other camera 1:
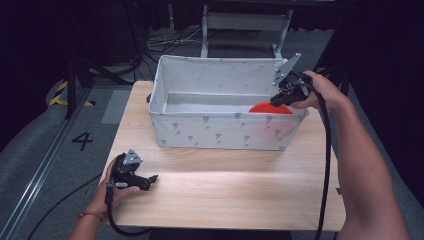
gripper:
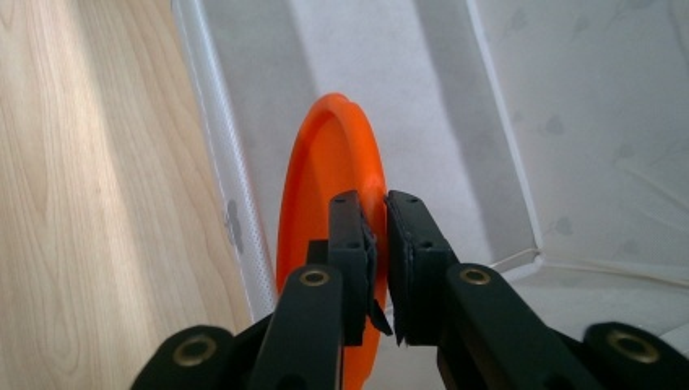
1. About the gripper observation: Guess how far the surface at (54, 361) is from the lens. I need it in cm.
26
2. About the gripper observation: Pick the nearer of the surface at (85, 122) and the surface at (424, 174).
surface at (85, 122)
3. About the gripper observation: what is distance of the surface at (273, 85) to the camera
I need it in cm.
31
